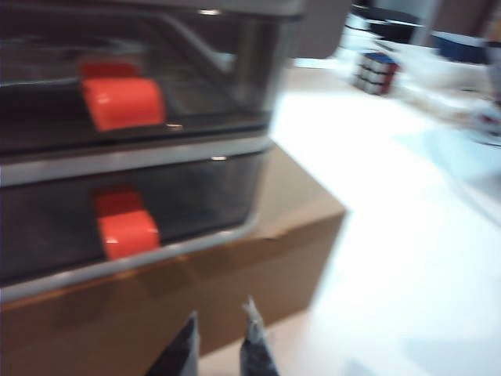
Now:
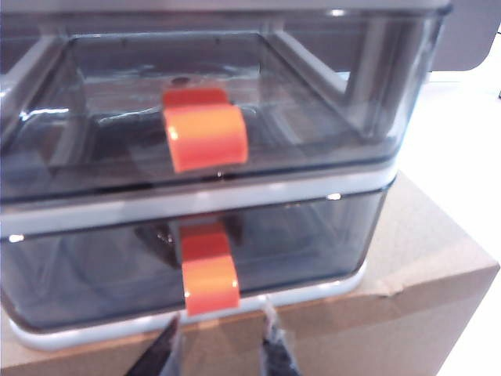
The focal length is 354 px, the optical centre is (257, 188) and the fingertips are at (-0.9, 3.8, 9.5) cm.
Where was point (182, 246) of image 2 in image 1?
[97, 204]
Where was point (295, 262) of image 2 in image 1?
[198, 215]
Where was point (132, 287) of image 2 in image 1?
[49, 246]
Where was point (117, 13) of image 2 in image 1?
out of view
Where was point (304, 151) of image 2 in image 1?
[202, 119]
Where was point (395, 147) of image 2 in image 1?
[268, 118]
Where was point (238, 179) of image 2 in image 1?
[148, 142]
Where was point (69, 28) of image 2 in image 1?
out of view
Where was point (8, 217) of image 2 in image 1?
out of view
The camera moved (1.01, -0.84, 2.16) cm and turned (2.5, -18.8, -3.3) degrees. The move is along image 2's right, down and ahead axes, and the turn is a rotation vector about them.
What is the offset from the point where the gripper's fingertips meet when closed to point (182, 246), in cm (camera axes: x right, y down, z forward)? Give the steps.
In image 1: (97, 204)
Lens distortion: small
Corrected for the turn = (97, 204) rotated by (-2.5, 18.8, 3.3) degrees = (222, 212)
Shift in x = 222 - 182 = 40 px
Pixels from centre = 222 - 257 = -35 px
Depth = (focal length * move right - pixels from centre * move ahead) / shift = (354 * 1.01 - (-35) * 2.16) / 40 = (357.54 - (-75.6)) / 40 = 433.14 / 40 = 10.8 cm
Right of the camera = (x - centre x) * depth / focal length = (182 - 257) * 10.8 / 354 = -2.3 cm
Down from the camera = (y - centre y) * depth / focal length = (246 - 188) * 10.8 / 354 = 1.8 cm
Offset = (right, down, depth) - fingertips = (-2.3, 1.8, 10.8) - (-0.9, 3.8, 9.5) = (-1.4, -2.0, 1.3) cm
Is that point where the fingertips would close? no
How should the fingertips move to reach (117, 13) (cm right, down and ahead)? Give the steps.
In image 1: out of view, so can't triangulate
Estimated depth: about 7.6 cm
Right of the camera = (x - centre x) * depth / focal length = (117 - 257) * 7.6 / 354 = -3.0 cm
Down from the camera = (y - centre y) * depth / focal length = (13 - 188) * 7.6 / 354 = -3.8 cm
Offset = (right, down, depth) - fingertips = (-3.0, -3.8, 7.6) - (-0.9, 3.8, 9.5) = (-2.1, -7.6, -1.9) cm
Is that point where the fingertips would close? no
